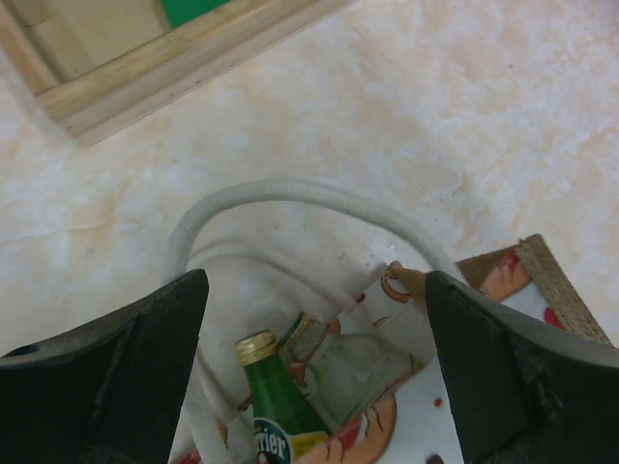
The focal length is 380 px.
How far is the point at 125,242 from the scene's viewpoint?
0.870ft

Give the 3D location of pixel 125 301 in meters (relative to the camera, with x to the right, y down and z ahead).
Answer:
(-0.131, 0.047, 0.260)

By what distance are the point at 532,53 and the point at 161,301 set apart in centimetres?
39.9

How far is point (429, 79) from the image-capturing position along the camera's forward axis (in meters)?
0.33

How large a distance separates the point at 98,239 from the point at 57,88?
0.10 metres

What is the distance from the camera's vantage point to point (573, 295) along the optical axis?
0.17 meters

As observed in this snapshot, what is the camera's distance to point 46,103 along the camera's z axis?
22.0cm

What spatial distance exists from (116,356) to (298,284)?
0.20 meters

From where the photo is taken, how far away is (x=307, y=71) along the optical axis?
31.0 centimetres

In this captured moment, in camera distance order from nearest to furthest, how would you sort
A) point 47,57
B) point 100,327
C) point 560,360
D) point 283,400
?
point 560,360 < point 100,327 < point 283,400 < point 47,57

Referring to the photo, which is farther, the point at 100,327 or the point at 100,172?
the point at 100,172

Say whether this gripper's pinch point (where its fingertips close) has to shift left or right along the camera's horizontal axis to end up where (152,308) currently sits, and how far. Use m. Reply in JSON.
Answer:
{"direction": "left", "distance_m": 0.046}

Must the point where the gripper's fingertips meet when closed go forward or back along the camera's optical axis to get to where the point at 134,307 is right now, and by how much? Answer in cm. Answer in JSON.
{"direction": "back", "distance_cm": 4.3}

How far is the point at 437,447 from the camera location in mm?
153

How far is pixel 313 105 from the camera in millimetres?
306

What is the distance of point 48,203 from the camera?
260 millimetres

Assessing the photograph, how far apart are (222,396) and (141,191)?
0.515 ft

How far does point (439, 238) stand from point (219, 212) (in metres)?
0.18

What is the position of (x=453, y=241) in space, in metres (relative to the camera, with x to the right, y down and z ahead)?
(0.114, 0.007, 0.311)

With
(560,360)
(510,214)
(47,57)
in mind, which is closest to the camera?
(560,360)

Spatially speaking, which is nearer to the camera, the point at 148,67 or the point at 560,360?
the point at 560,360

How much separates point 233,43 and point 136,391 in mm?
249

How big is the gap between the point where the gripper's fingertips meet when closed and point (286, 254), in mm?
137

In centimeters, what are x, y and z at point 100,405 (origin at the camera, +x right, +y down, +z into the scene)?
(-4.5, 3.6, 7.8)

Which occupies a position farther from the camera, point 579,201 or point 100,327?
point 579,201

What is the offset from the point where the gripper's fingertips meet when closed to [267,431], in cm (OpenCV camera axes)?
(-2.8, 9.4, 6.5)

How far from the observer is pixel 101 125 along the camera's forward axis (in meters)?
0.26
